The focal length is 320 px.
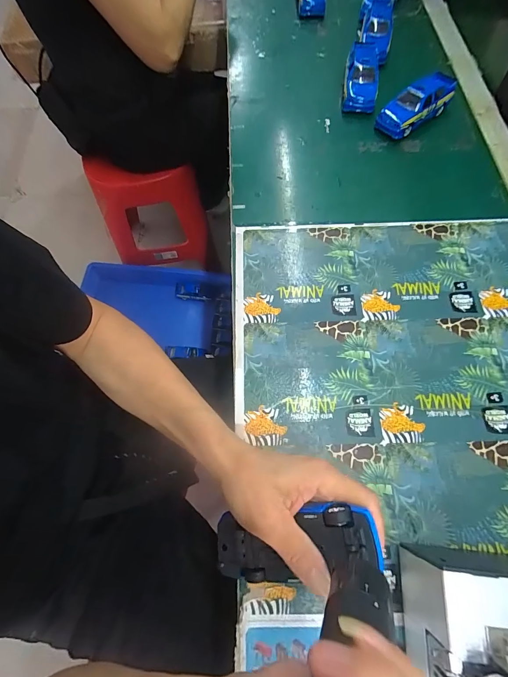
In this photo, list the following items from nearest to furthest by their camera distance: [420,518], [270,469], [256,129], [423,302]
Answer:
[270,469], [420,518], [423,302], [256,129]

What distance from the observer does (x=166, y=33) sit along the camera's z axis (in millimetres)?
579

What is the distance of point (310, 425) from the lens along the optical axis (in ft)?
1.11

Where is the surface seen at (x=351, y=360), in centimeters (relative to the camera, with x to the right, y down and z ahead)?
(11.2, 2.6, 36.5)

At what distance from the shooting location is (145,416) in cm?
33.9

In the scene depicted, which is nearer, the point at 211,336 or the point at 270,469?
the point at 270,469

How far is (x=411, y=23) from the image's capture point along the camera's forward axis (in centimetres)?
60.0

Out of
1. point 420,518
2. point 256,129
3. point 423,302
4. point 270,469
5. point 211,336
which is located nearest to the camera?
point 270,469

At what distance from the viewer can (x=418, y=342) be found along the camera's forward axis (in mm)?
369

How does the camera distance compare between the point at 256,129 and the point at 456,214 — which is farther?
the point at 256,129

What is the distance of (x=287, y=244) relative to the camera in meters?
0.43

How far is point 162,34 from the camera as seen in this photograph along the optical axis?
0.58 meters

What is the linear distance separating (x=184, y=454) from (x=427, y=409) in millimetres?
379

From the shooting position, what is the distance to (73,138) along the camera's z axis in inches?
30.71

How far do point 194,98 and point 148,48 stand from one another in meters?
0.18

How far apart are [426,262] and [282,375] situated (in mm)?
243

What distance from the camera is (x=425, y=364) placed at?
359 millimetres

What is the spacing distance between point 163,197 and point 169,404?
0.79 metres

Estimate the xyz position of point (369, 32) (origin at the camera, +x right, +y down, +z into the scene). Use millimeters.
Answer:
(204, -541, 557)

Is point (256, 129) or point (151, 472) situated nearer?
point (151, 472)

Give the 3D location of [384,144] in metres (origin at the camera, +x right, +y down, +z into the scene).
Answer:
(0.204, -0.303, 0.492)

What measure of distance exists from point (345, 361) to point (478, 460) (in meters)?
0.16

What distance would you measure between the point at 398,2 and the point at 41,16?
2.288 feet
